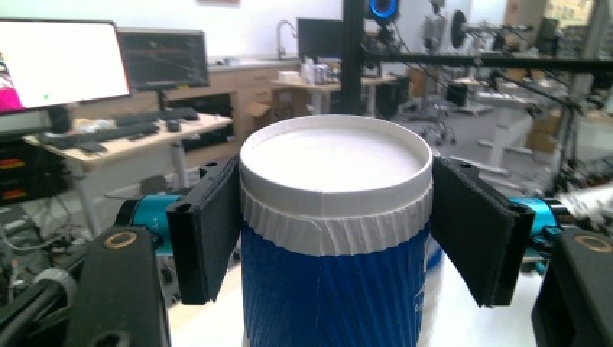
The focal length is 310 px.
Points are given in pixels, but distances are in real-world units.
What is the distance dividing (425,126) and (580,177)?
1689mm

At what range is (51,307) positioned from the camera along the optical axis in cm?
6.1

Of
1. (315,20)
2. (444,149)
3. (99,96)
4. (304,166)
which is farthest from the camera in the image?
(444,149)

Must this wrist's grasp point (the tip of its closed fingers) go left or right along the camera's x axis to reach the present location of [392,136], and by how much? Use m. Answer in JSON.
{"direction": "right", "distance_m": 0.021}

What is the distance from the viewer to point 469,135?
3.780m

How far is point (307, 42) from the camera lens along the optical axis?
9.237ft

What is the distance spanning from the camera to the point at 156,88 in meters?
1.773

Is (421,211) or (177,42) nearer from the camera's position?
(421,211)

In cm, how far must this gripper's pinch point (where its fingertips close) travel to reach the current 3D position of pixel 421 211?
3.4

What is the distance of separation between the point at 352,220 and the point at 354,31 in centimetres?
146.2

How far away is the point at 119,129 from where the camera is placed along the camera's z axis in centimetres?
152.6

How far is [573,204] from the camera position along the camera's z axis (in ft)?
1.548

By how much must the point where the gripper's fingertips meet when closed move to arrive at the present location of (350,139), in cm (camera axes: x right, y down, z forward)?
(0.5, -1.8, 0.1)

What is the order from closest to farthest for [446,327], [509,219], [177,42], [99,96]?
1. [509,219]
2. [446,327]
3. [99,96]
4. [177,42]

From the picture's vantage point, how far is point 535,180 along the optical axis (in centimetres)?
257.2

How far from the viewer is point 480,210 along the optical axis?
7.8cm

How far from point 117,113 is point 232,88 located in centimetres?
103.2

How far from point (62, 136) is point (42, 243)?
1.603 ft

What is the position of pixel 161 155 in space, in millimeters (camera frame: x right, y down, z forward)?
(-923, -105, 1994)

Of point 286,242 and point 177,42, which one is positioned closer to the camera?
point 286,242

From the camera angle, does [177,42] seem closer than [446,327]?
No

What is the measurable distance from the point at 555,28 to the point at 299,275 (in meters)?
3.530

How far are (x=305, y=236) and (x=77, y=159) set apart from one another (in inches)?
57.30

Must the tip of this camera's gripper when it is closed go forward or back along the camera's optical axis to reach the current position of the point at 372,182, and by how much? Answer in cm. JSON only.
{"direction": "back", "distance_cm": 2.9}

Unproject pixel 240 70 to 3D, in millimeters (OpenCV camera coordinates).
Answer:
(-606, -949, 2916)

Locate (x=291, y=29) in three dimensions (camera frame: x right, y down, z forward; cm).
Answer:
(-16.8, -166.0, 364.2)

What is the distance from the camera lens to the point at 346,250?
0.077m
